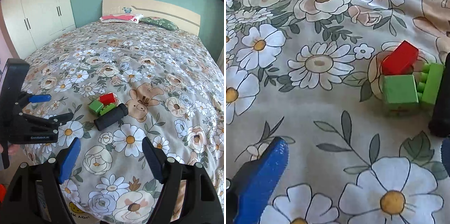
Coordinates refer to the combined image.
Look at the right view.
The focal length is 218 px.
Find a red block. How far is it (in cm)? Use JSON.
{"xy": [399, 58], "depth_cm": 22.1}
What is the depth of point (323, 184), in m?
0.167
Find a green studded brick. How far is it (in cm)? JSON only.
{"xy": [431, 82], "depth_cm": 20.3}
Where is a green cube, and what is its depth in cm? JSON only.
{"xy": [400, 91], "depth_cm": 19.5}
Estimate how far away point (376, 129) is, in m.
0.198
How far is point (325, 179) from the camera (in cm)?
17.0
